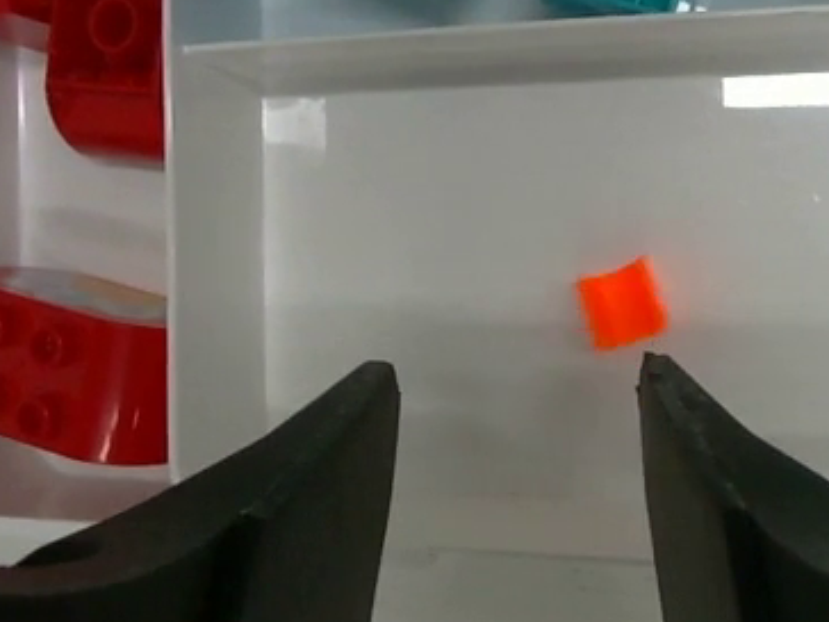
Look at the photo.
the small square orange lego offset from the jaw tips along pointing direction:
4.0 cm.
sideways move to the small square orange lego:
2.2 cm right.
